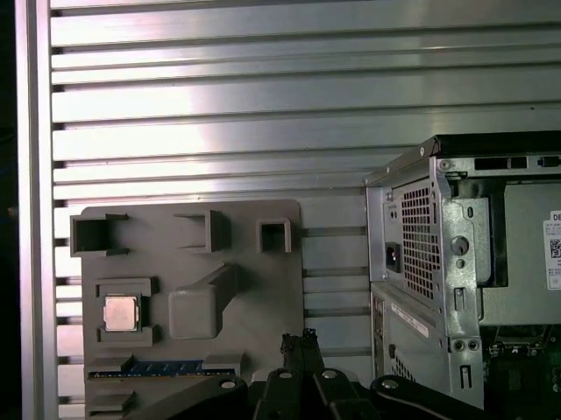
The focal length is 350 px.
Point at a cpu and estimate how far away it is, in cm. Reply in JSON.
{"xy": [121, 311], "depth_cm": 32.8}
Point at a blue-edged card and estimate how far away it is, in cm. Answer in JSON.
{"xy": [150, 372], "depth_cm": 31.8}
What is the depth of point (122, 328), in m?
0.33
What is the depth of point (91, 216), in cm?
30.7
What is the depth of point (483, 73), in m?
0.35
